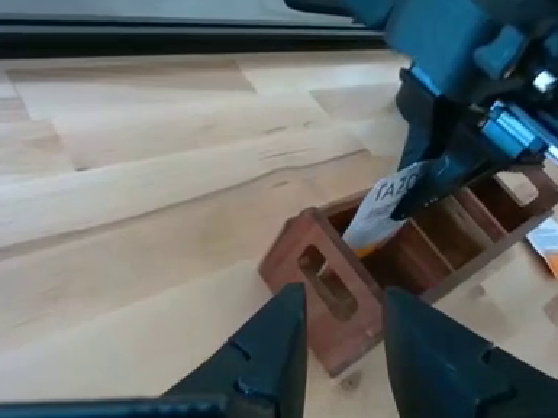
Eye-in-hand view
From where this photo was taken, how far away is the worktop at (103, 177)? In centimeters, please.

28.1

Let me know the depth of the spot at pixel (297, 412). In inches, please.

3.2

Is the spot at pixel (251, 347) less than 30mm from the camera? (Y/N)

N

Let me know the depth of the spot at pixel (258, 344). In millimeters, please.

75

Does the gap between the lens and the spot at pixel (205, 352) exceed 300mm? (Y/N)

N

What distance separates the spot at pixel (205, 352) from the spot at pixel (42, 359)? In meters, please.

0.072

